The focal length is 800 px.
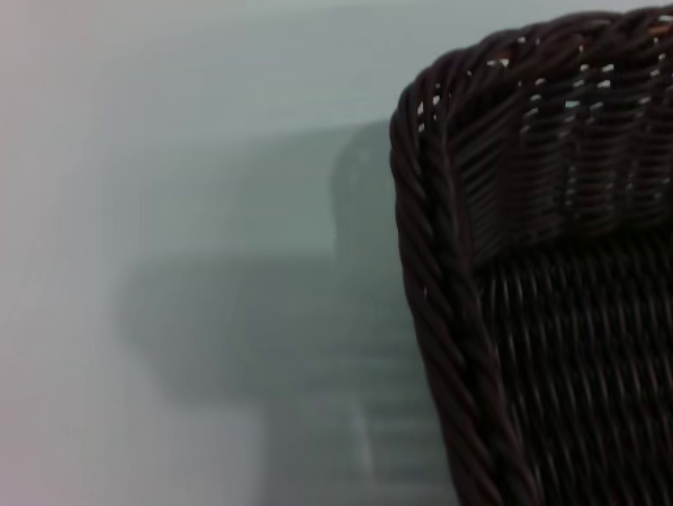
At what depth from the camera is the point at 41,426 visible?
0.283m

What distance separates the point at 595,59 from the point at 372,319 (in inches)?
4.86

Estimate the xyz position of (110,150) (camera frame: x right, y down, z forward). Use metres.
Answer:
(-0.095, -0.043, 0.333)

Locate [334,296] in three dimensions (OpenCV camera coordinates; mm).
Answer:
(-1, 17, 312)

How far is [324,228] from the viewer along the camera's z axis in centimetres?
32.4

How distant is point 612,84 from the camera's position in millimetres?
259

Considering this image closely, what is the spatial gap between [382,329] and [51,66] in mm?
186

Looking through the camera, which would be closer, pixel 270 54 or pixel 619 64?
pixel 619 64

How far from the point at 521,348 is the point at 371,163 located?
0.333 ft

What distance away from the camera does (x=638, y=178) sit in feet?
0.975

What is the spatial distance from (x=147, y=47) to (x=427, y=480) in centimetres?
22.1

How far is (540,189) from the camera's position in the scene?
0.289 metres

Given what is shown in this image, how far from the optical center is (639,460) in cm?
27.5

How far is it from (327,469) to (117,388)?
8.2 cm

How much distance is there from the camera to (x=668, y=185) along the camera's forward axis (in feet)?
0.995

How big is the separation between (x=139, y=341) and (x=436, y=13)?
20.4 cm

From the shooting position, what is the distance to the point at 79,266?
0.309 meters

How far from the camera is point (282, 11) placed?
37.1 centimetres

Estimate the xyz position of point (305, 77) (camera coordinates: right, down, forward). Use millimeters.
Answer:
(-14, -78, 355)
